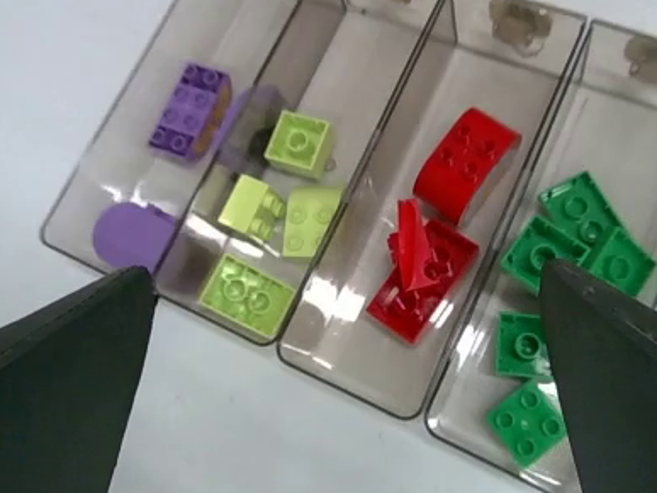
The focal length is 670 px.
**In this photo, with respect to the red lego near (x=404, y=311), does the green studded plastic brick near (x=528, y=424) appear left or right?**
Right.

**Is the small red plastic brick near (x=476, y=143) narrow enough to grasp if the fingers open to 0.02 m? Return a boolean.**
False

